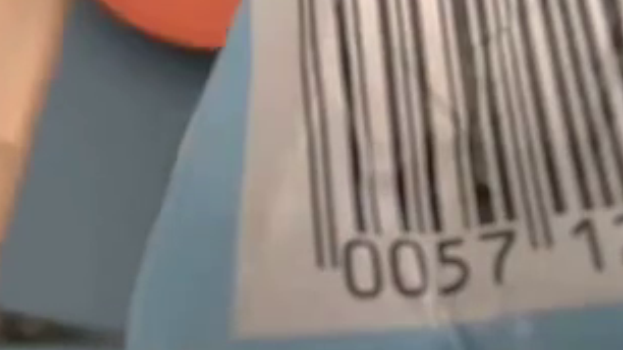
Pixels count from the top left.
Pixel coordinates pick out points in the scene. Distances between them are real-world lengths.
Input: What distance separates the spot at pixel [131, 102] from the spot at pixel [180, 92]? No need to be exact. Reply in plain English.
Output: Straight line: 3cm.
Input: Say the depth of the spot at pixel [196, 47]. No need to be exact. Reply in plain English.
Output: 43cm from the camera.
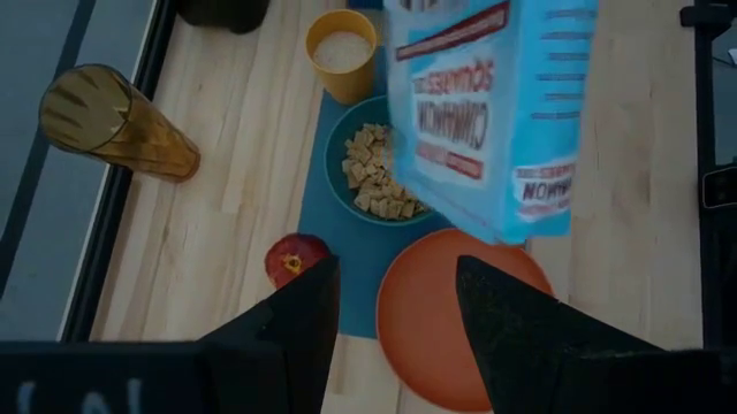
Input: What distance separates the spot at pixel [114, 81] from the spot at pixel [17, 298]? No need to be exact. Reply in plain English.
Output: Straight line: 143cm.
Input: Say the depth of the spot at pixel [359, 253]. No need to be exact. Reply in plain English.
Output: 46cm from the camera.
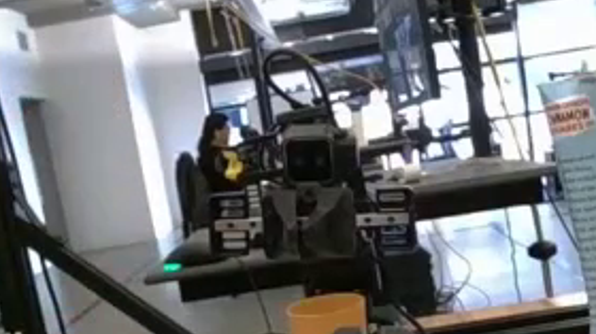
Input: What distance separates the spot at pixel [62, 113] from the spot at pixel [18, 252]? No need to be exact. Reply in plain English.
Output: Straight line: 508cm.
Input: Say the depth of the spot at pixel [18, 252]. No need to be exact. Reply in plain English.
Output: 75cm from the camera.
